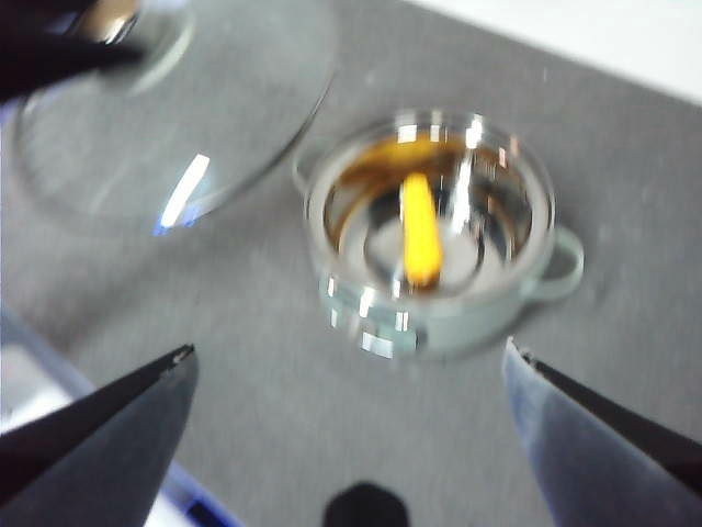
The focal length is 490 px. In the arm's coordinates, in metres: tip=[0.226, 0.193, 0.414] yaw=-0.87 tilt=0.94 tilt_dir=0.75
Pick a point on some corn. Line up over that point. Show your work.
Corn: at (420, 228)
Where the gripper would land: (382, 517)
Error right in the picture ≈ 0.047 m
Error up in the picture ≈ 0.272 m
Picture right, in the arm's axes = (cos(yaw), sin(yaw)) = (cos(-0.87), sin(-0.87)) = (0.645, -0.764)
Picture up, in the arm's axes = (-sin(yaw), cos(yaw)) = (0.764, 0.645)
Move = error right * picture right + error up * picture up = 0.047 * (0.645, -0.764) + 0.272 * (0.764, 0.645) = (0.238, 0.140) m
Goal = tip + move = (0.226, 0.193) + (0.238, 0.140) = (0.464, 0.333) m
Distance to move = sqrt(0.238^2 + 0.140^2) = 0.276 m
Lined up before moving (within 0.02 m)? 0.276 >= 0.02, so no
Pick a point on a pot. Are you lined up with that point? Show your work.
Pot: at (438, 265)
Where the gripper would land: (382, 517)
Error right in the picture ≈ 0.064 m
Error up in the picture ≈ 0.233 m
Picture right, in the arm's axes = (cos(yaw), sin(yaw)) = (cos(-0.87), sin(-0.87)) = (0.645, -0.764)
Picture up, in the arm's axes = (-sin(yaw), cos(yaw)) = (0.764, 0.645)
Move = error right * picture right + error up * picture up = 0.064 * (0.645, -0.764) + 0.233 * (0.764, 0.645) = (0.219, 0.101) m
Goal = tip + move = (0.226, 0.193) + (0.219, 0.101) = (0.445, 0.294) m
Distance to move = sqrt(0.219^2 + 0.101^2) = 0.241 m
Lined up (within 0.02 m)? 0.241 >= 0.02, so no
